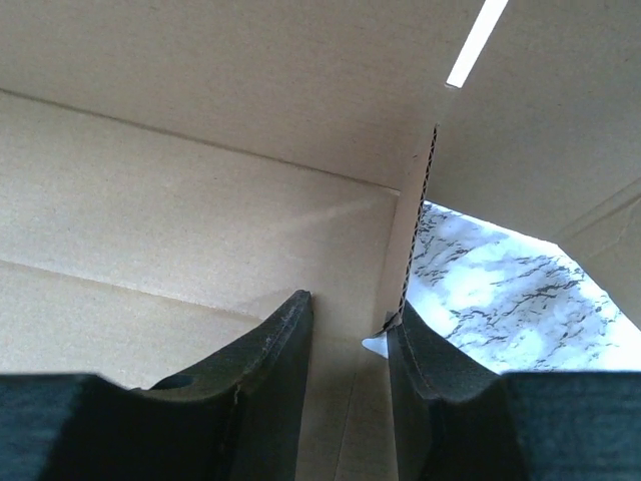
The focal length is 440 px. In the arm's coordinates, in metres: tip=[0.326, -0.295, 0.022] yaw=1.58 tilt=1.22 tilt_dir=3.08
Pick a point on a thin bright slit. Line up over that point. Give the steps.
Thin bright slit: pixel (472, 50)
Spot straight below the gripper: (345, 302)
Offset right in the image ≈ 0.019 m
Offset up in the image ≈ 0.046 m
Image right, in the arm's axes = (cos(yaw), sin(yaw)) = (cos(1.58), sin(1.58)) = (-0.009, 1.000)
Image up, in the arm's axes = (-sin(yaw), cos(yaw)) = (-1.000, -0.009)
Move = offset right * image right + offset up * image up = 0.019 * (-0.009, 1.000) + 0.046 * (-1.000, -0.009) = (-0.046, 0.019) m
Target = tip + move = (0.326, -0.295) + (-0.046, 0.019) = (0.280, -0.276) m
Length of the move = sqrt((-0.046)^2 + 0.019^2) = 0.050 m
Lined up before the move (within 0.02 m)? 0.050 >= 0.02, so no
